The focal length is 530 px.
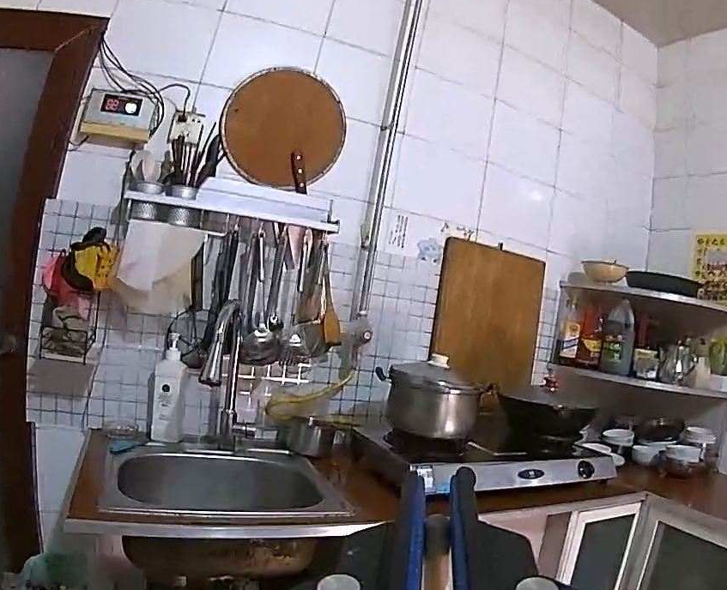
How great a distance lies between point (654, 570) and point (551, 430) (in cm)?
57.7

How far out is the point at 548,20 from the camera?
1.91 m

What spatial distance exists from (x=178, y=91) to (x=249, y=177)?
33.3 cm

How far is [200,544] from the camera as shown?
36.60 inches

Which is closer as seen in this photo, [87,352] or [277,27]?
[87,352]

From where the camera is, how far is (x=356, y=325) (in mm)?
1536

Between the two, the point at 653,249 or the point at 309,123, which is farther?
the point at 653,249

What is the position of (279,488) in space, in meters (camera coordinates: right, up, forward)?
(-0.198, -0.428, 1.131)

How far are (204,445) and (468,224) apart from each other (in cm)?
109.0

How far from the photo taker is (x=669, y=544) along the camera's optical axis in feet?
4.08

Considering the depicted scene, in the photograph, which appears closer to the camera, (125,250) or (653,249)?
(125,250)

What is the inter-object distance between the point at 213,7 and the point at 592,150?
154.9 centimetres

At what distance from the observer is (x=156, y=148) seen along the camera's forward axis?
1336mm

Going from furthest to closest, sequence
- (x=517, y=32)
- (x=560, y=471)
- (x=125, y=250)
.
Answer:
(x=517, y=32) → (x=560, y=471) → (x=125, y=250)

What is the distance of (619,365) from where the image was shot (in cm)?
178.0

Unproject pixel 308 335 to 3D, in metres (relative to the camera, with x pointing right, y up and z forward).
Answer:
(-0.153, -0.110, 1.466)

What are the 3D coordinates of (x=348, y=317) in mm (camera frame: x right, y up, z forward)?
(-43, -66, 1560)

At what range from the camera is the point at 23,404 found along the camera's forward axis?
48.35 inches

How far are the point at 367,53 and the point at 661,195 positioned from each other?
4.817 ft

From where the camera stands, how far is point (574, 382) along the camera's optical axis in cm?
192.4

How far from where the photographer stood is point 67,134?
125.5cm

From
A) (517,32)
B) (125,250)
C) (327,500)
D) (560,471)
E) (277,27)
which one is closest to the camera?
(327,500)

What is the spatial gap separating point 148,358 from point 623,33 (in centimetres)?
241.3
